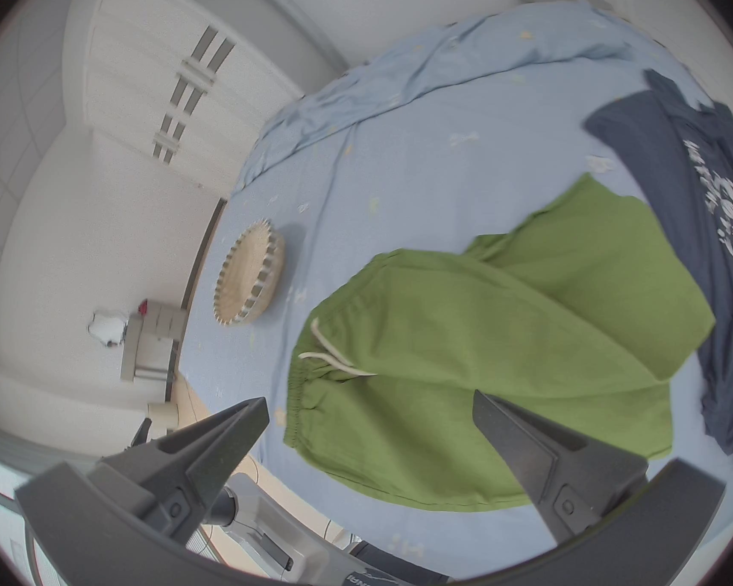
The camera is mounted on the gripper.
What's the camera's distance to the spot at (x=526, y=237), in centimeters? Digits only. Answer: 21.9
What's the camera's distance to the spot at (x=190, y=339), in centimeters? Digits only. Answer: 82.1
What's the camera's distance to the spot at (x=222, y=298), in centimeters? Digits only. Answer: 54.4
